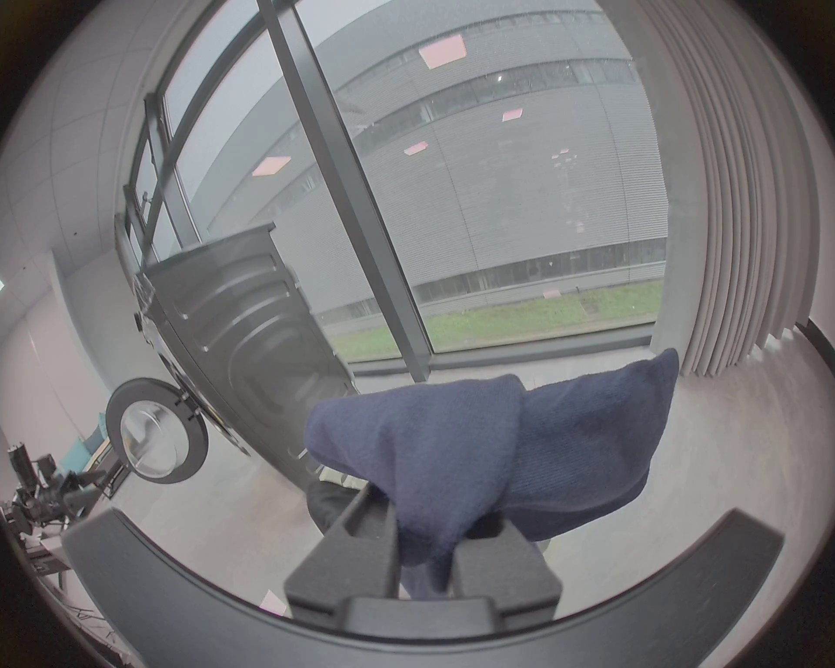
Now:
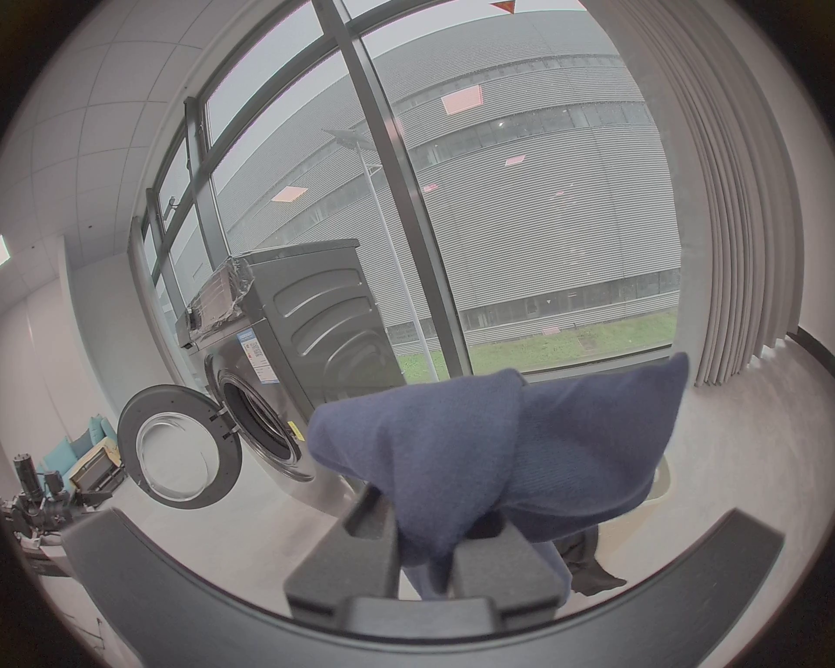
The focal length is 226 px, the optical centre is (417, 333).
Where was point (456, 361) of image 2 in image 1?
[404, 336]
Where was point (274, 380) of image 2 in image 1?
[185, 371]
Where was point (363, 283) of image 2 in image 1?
[279, 268]
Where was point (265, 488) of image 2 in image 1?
[240, 463]
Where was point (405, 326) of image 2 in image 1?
[360, 300]
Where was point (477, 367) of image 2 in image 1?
[437, 341]
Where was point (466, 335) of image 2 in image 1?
[421, 308]
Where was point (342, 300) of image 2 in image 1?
[252, 289]
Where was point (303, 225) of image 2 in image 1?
[258, 206]
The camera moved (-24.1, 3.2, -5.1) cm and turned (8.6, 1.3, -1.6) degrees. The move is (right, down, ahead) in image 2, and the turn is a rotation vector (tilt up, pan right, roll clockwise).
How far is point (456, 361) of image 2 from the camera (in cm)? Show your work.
Same point in image 1: (404, 336)
Lens distortion: small
Without the rotation = (404, 336) rotated by (-8.6, -1.3, 1.6) degrees = (398, 370)
Disparity in x = 398 - 456 = -58 px
Pixels from centre = 398 - 417 = -19 px
Depth = (focal length * move right - pixels from centre * move ahead) / disparity = (226 * (-24.1) - (-19) * (-5.1)) / (-58) = (-5446.6 - 96.9) / (-58) = -5543.5 / (-58) = 95.6 cm
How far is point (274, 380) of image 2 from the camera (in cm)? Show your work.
Same point in image 1: (185, 371)
Lens distortion: too large to triangulate
Depth ≈ 36.6 cm
